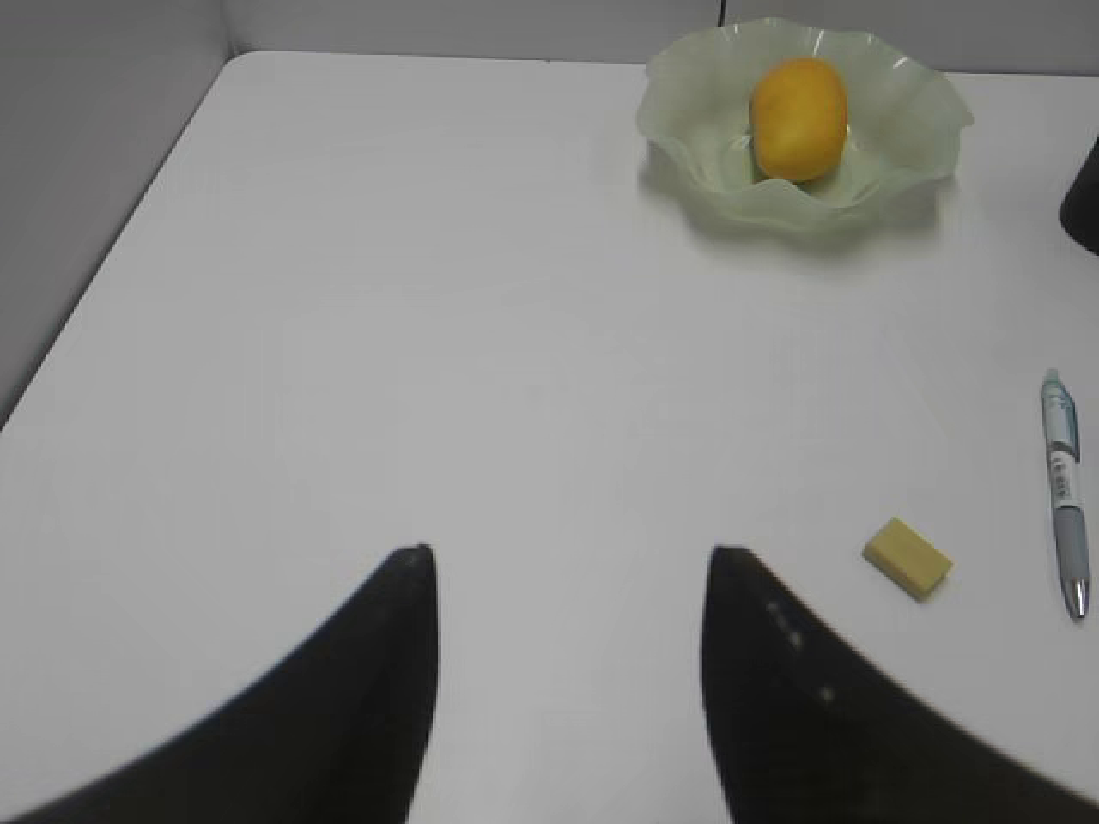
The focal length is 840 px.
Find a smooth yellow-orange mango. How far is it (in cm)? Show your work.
Position in the image: (799, 103)
Edges: (751, 120), (845, 120)
Size in pixels = 845 - 751 = 94 px
True size: about 6.0 cm
Distance = focal length * true size / size in pixels = 840 * 6.0 / 94 = 53.6 cm
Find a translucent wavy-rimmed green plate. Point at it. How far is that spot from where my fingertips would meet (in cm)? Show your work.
Where the fingertips would meet: pixel (569, 631), depth: about 12.0 cm
Translucent wavy-rimmed green plate: pixel (905, 112), depth: about 58.1 cm
Ahead = object depth - fingertip depth = 58.1 - 12.0 = 46.1 cm
Right of the fingertips: about 24.0 cm
Down from the fingertips: about -21.9 cm
Distance = sqrt(ahead^2 + right^2 + down^2) = sqrt(46.1^2 + 24.0^2 + (-21.9)^2) = 56.4 cm
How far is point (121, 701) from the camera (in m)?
0.350
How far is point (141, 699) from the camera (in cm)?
35.0
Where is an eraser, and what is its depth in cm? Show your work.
Position in the image: (895, 550)
Edges: (891, 577), (923, 539)
Size in pixels = sqrt((923 - 891)^2 + (577 - 539)^2) = 50 px
True size: about 2.3 cm
Distance = focal length * true size / size in pixels = 840 * 2.3 / 50 = 38.6 cm
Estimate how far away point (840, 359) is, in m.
0.474
